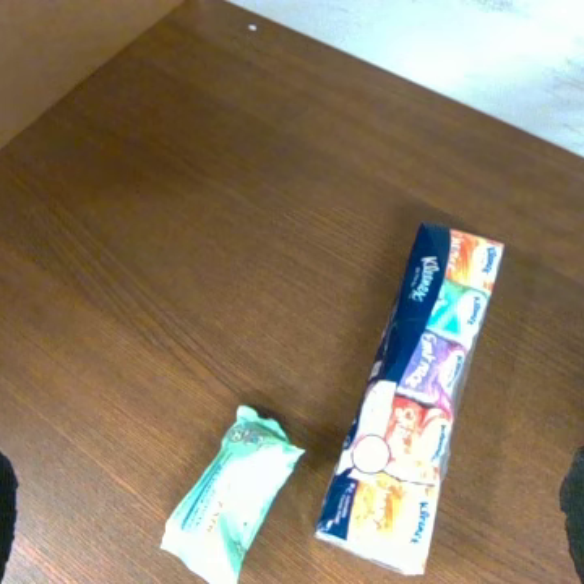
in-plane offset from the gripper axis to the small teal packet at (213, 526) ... left by 6 cm; down by 23 cm
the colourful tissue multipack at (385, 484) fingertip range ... 28 cm
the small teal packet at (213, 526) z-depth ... 36 cm
